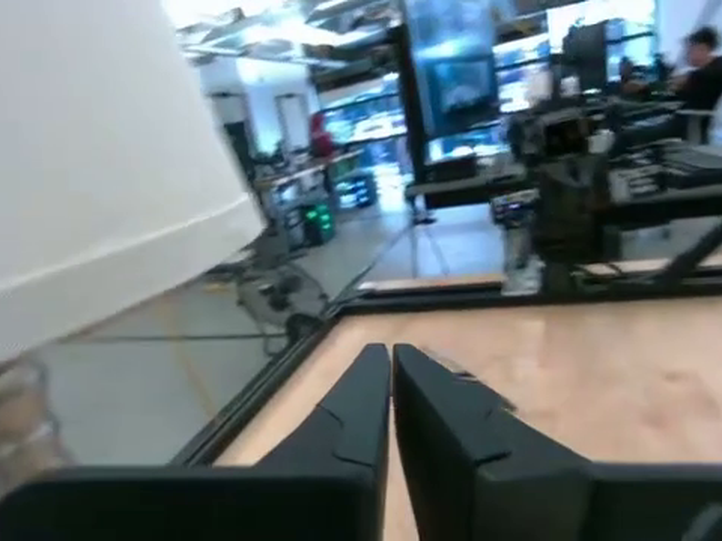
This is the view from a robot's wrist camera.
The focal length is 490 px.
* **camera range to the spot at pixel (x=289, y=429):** 59.0 cm
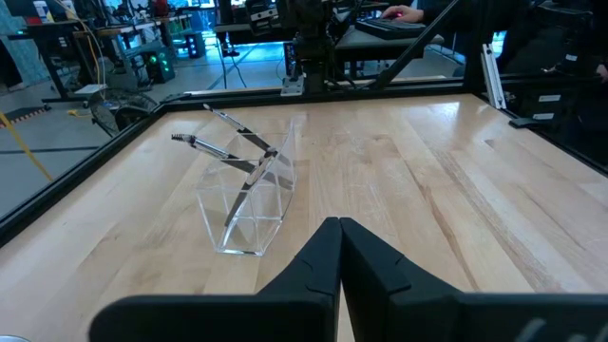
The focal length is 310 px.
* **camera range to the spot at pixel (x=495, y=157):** 46.0 cm
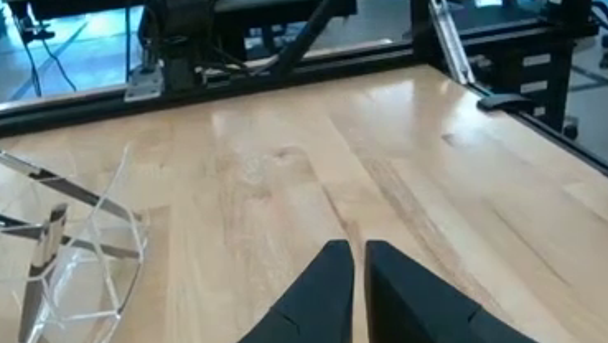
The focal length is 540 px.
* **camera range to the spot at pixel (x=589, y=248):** 38.7 cm
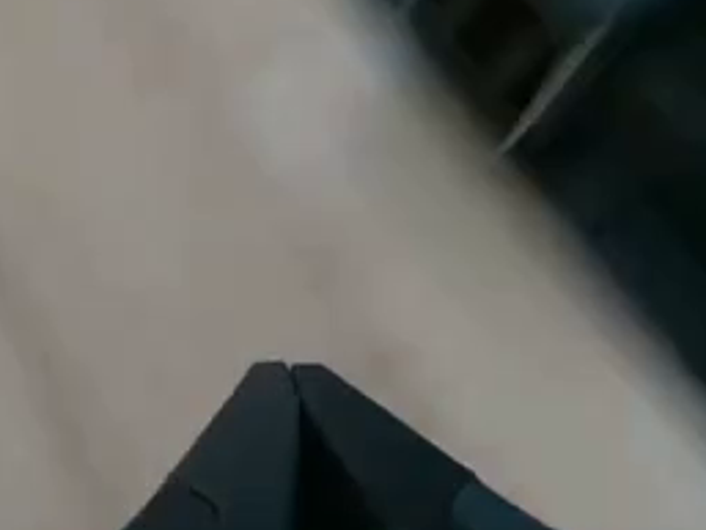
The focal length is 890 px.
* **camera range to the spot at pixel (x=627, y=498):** 17.6 cm
